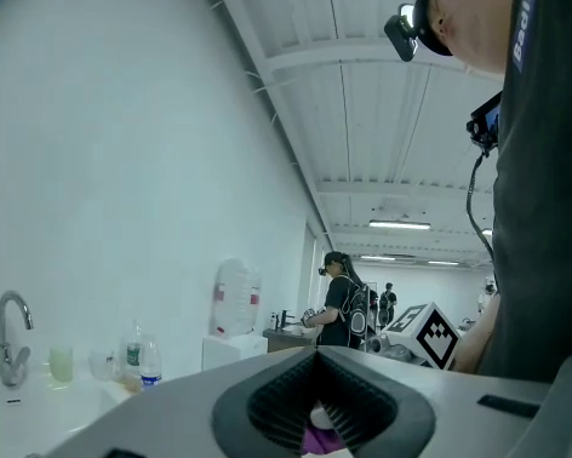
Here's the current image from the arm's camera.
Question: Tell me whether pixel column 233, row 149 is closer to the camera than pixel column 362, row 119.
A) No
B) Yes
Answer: B) Yes

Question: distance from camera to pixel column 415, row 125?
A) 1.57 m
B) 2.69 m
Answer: A) 1.57 m

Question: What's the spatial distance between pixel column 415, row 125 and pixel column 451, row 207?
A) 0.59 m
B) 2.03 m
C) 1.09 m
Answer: B) 2.03 m

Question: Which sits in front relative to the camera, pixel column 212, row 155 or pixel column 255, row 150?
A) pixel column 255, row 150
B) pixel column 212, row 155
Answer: B) pixel column 212, row 155

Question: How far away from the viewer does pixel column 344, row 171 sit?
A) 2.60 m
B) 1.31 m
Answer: A) 2.60 m

